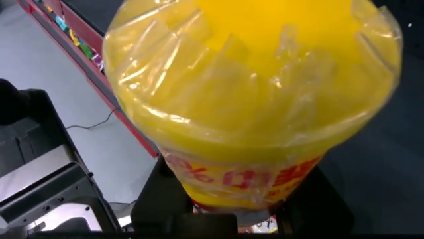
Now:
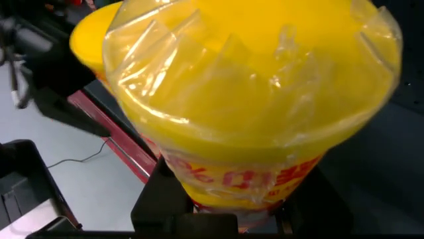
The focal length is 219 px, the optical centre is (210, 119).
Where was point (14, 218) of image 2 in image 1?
[28, 159]
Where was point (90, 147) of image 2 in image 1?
[98, 114]
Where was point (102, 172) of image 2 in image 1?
[108, 140]
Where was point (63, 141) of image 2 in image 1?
[71, 107]
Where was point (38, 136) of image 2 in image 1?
hidden
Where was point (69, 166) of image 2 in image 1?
[77, 132]
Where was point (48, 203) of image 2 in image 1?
[61, 149]
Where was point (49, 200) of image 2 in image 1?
[62, 147]
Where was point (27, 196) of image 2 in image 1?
[40, 141]
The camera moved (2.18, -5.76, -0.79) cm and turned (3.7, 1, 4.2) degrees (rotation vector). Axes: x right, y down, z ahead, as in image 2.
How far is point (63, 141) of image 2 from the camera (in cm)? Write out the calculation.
Same point in image 1: (71, 107)
Lens distortion: small
Corrected for the turn = (71, 107) rotated by (-3.7, -1, -4.2) degrees = (66, 132)
Disparity in y = 132 − 141 = -9 px, too small to triangulate
Depth ≈ 139.5 cm
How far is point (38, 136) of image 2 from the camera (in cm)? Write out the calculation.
Same point in image 1: hidden, so can't triangulate
Depth ≈ 142.4 cm
